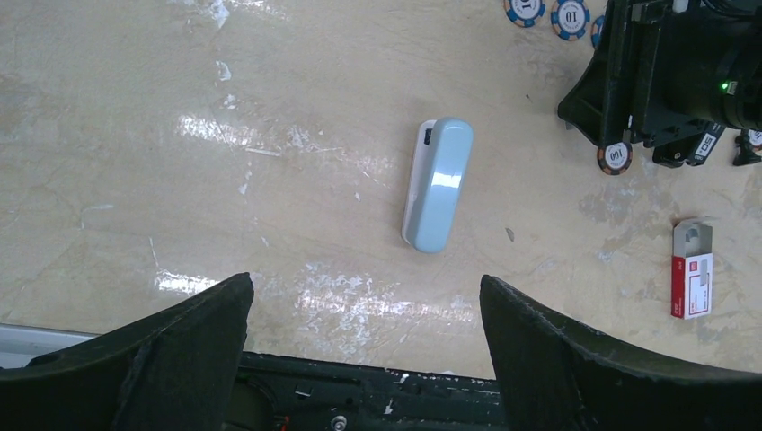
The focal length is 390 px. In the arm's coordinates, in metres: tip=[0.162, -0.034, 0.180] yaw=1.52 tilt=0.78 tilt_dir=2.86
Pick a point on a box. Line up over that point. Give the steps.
Box: pixel (691, 258)
Where the gripper would land: (326, 230)
Offset right in the image ≈ 0.373 m
Offset up in the image ≈ -0.034 m
Image right, in the arm's axes = (cos(yaw), sin(yaw)) = (cos(1.52), sin(1.52)) = (0.051, 0.999)
Image up, in the arm's axes = (-sin(yaw), cos(yaw)) = (-0.999, 0.051)
Move = offset right · image right + offset up · image up = 0.373 · (0.051, 0.999) + (-0.034) · (-0.999, 0.051) = (0.053, 0.371) m
Goal = tip + move = (0.162, -0.034) + (0.053, 0.371) = (0.215, 0.337) m
Length of the move = √(0.053² + 0.371²) = 0.375 m
Lined up already (within 0.02 m)? 0.375 ≥ 0.02, so no
